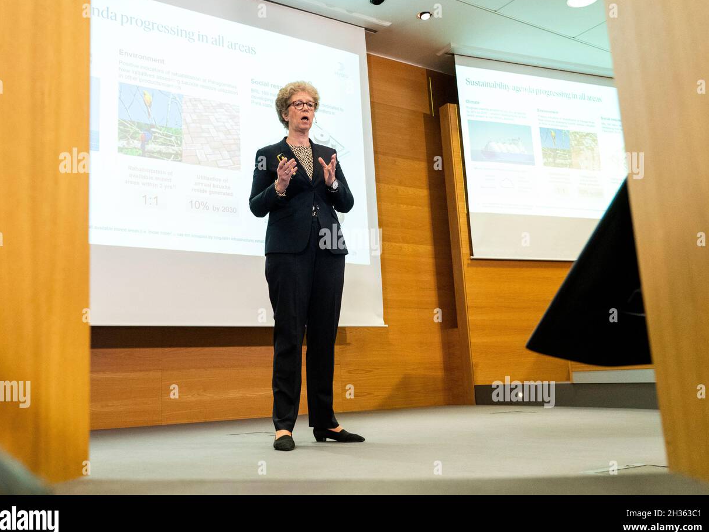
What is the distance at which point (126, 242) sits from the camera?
3.38 metres

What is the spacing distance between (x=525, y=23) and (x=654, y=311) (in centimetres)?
400

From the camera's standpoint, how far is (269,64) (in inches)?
161

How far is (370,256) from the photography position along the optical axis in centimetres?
436

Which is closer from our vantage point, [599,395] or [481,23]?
[599,395]

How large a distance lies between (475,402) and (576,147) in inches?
92.1

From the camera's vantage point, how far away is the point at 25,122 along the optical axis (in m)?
1.39

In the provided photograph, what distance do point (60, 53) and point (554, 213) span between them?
425 centimetres

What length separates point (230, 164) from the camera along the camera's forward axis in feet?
12.6

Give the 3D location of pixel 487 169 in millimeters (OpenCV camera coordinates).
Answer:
(1066, -778, 4868)

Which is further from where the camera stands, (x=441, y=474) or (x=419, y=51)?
(x=419, y=51)

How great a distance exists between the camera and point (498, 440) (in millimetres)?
2188

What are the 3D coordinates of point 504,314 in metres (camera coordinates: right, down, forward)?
(1.19, 0.39, 4.80)

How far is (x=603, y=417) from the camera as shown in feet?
10.0

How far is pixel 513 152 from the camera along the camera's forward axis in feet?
16.2

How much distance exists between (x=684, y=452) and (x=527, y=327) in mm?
3715

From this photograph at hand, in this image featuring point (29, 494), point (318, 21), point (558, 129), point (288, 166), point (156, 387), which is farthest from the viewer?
point (558, 129)

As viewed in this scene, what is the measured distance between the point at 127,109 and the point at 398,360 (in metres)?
2.56

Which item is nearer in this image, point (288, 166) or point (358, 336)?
point (288, 166)

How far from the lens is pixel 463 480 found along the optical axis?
1218 mm

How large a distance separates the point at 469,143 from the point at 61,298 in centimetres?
392

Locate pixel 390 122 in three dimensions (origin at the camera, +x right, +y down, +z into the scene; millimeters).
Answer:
(293, -1156, 4895)

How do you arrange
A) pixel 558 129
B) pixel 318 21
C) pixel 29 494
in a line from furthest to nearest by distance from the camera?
pixel 558 129 > pixel 318 21 > pixel 29 494
